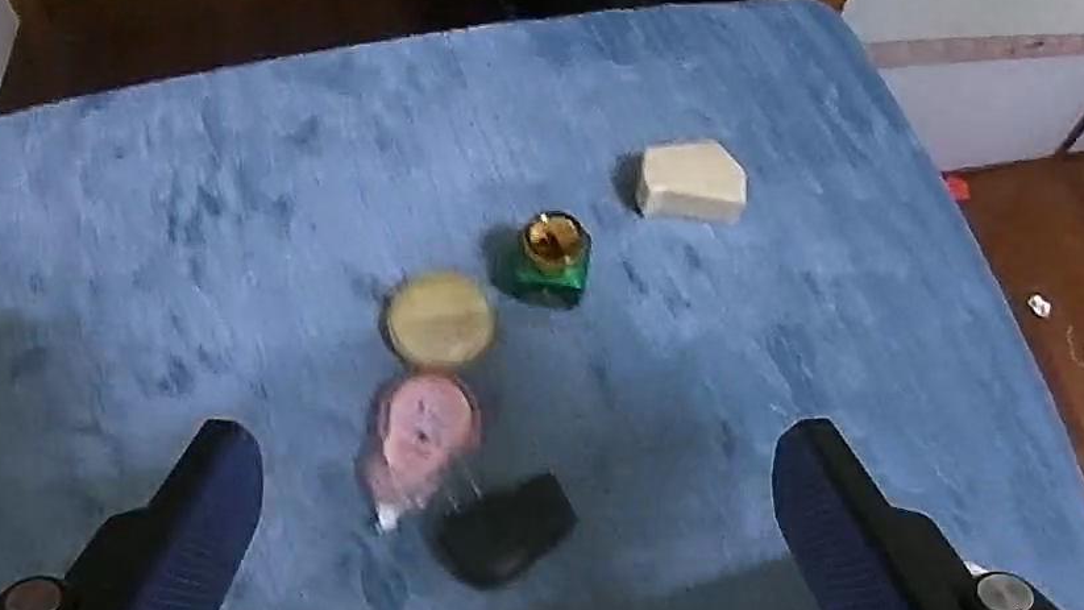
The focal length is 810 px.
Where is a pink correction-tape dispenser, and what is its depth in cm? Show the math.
Position in the image: (423, 435)
Opposite edges: (367, 490), (460, 381)
Size in pixels = sqrt((460 - 367)**2 + (490 - 381)**2) = 143 px
Physical size ~ 6.7 cm
Distance = focal length * physical size / size in pixels = 810 * 6.7 / 143 = 38.0 cm
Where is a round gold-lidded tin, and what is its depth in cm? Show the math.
Position in the image: (440, 319)
Opposite edges: (379, 320), (495, 320)
Size in pixels = 495 - 379 = 116 px
Physical size ~ 5.7 cm
Distance = focal length * physical size / size in pixels = 810 * 5.7 / 116 = 39.8 cm
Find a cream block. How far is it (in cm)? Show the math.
Position in the image: (693, 182)
Opposite edges: (688, 219), (692, 141)
Size in pixels = sqrt((692 - 688)**2 + (219 - 141)**2) = 78 px
Physical size ~ 4.4 cm
Distance = focal length * physical size / size in pixels = 810 * 4.4 / 78 = 45.7 cm
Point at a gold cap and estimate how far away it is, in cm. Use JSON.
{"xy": [543, 258], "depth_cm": 38.7}
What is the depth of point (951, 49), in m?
1.00
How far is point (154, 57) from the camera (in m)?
1.37
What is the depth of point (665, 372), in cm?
39.5
